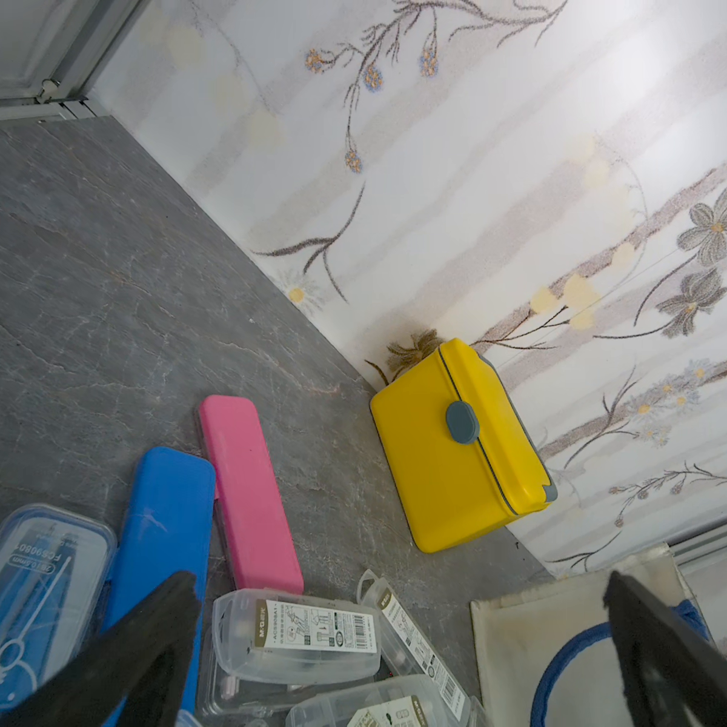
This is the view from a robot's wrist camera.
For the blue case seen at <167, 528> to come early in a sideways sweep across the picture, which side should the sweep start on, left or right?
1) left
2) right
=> 1)
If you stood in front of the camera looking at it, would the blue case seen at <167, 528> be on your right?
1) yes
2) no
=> 1)
